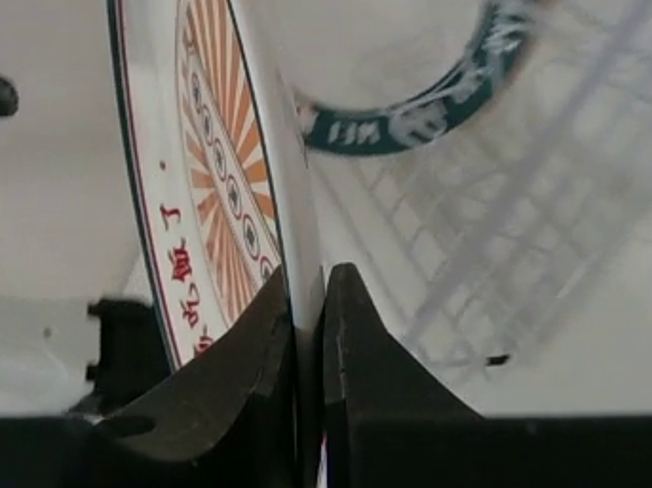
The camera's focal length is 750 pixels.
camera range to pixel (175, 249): 25.8 centimeters
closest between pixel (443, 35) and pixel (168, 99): pixel (168, 99)
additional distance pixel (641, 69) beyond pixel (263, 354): 25.5 centimeters
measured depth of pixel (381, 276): 50.5 centimeters
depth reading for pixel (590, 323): 35.9 centimeters
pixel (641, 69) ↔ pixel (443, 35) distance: 11.1 centimeters
